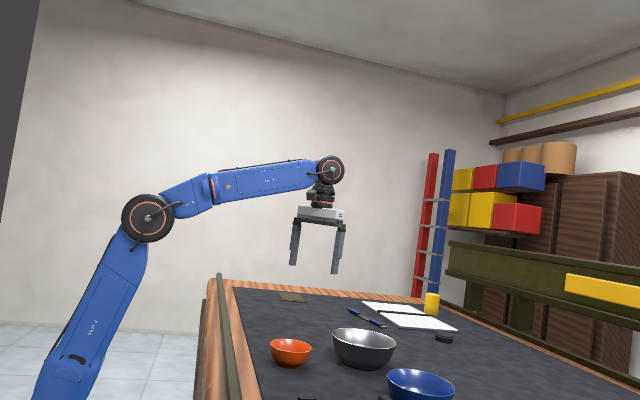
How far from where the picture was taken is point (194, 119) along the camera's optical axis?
3810 millimetres

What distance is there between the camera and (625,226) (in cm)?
291.1

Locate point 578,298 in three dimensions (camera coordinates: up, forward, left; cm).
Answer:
(-41.4, 174.4, -108.8)

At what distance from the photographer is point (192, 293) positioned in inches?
149.07

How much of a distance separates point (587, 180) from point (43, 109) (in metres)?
4.427

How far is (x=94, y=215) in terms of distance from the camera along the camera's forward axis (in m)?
3.588

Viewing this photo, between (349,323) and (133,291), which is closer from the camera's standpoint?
(133,291)

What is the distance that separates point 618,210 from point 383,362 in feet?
8.585

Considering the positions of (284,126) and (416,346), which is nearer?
(416,346)

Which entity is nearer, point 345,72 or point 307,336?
point 307,336

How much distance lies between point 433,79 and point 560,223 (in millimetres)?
2003

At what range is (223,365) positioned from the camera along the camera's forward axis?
3.360 feet

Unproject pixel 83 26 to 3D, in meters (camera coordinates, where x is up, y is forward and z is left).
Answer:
(1.500, 3.584, 2.045)

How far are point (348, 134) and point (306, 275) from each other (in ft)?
4.819

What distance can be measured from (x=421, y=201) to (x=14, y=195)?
12.242 feet

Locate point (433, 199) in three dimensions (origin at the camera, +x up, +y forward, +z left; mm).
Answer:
(5, 4036, -1105)

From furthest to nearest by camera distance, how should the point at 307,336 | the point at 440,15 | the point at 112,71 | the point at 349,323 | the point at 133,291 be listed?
the point at 112,71 → the point at 440,15 → the point at 349,323 → the point at 307,336 → the point at 133,291

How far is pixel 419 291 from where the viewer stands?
4.150m

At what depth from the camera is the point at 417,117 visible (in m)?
4.389

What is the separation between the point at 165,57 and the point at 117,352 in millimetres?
2526

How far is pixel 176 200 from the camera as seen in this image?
3.379 ft

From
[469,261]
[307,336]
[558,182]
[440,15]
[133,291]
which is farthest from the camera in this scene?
[558,182]

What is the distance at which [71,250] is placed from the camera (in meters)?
3.539
